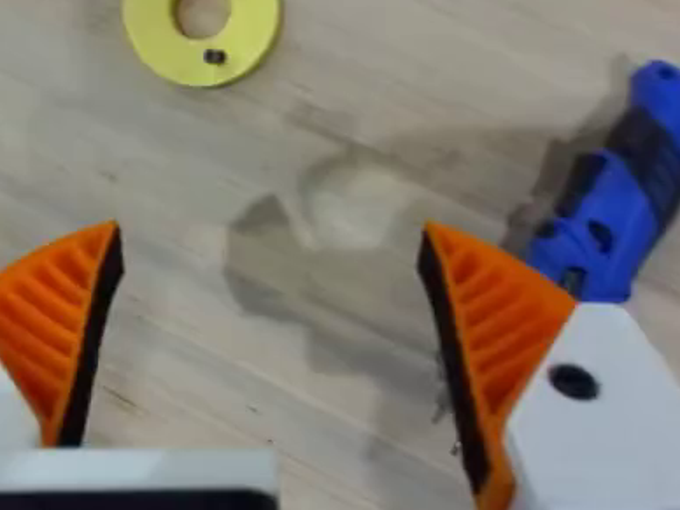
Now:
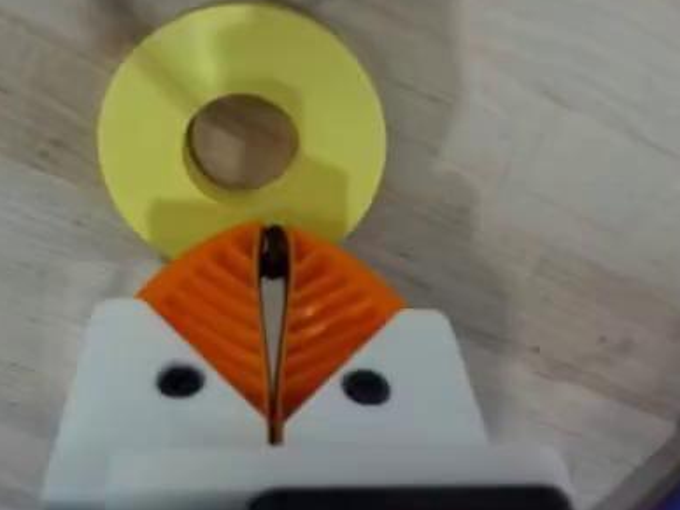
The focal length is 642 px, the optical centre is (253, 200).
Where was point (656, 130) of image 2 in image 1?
[440, 0]
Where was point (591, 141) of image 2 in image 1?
[402, 7]
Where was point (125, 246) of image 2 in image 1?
[134, 81]
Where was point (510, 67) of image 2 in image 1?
out of view
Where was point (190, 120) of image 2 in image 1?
out of view
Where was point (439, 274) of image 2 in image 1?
[322, 99]
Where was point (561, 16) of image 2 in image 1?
out of view
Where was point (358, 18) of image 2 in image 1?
out of view
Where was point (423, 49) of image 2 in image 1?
out of view
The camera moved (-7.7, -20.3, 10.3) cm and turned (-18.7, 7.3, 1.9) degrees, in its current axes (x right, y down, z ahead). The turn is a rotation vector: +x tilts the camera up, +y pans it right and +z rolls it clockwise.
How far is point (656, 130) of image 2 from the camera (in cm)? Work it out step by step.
In image 1: (440, 0)
Lens distortion: small
Without the rotation = (440, 0) rotated by (18.7, -7.3, -1.9) degrees = (367, -261)
Shift in y = -261 - 130 = -391 px
Pixels from centre = -261 - 200 = -461 px
Depth = (focal length * move down - pixels from centre * move ahead) / shift = (642 * (-20.3) - (-461) * 10.3) / (-391) = (-13032.6 - (-4748.3)) / (-391) = -8284.3 / (-391) = 21.2 cm
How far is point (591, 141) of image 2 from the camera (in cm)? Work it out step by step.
In image 1: (402, 7)
Lens distortion: small
Without the rotation = (402, 7) rotated by (18.7, -7.3, -1.9) degrees = (324, -253)
Shift in y = -253 - 141 = -394 px
Pixels from centre = -253 - 200 = -453 px
Depth = (focal length * move down - pixels from centre * move ahead) / shift = (642 * (-20.3) - (-453) * 10.3) / (-394) = (-13032.6 - (-4665.9)) / (-394) = -8366.7 / (-394) = 21.2 cm
